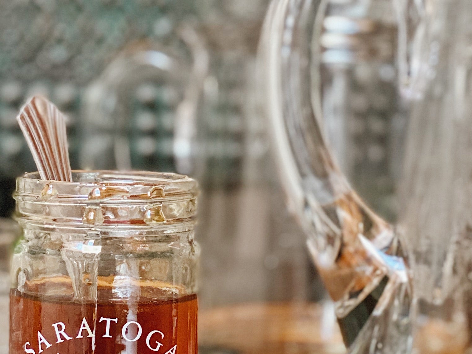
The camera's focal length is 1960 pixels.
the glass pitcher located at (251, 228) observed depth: 74.3 centimetres
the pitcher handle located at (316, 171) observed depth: 60.8 centimetres
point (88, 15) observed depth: 86.6 centimetres
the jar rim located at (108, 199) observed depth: 55.0 centimetres
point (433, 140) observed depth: 64.9 centimetres
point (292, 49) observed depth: 60.7 centimetres
